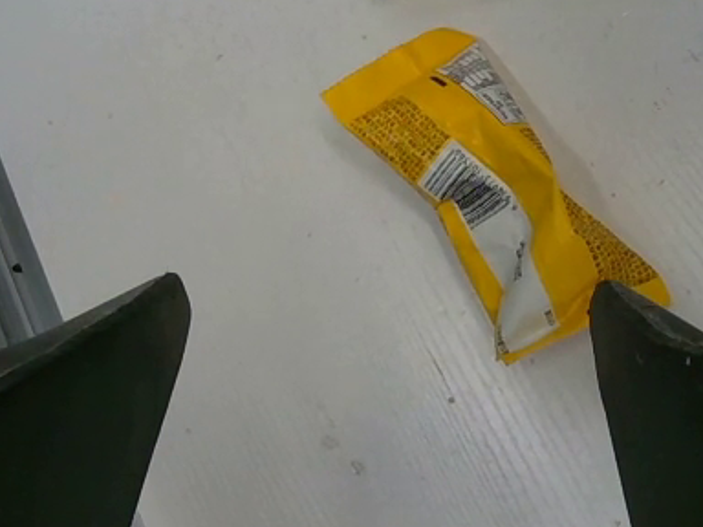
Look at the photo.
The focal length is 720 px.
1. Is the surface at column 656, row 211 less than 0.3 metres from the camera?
yes
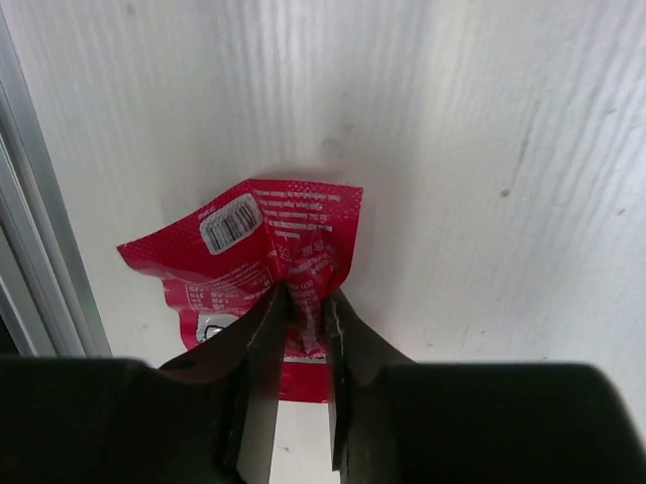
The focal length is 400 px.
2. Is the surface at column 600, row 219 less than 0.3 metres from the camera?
yes
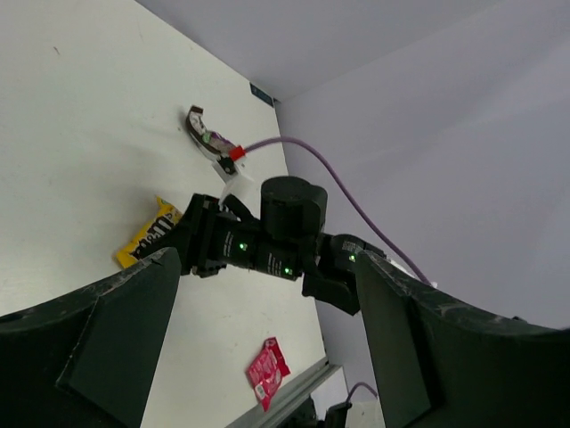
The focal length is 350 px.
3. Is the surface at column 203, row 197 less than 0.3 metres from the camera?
no
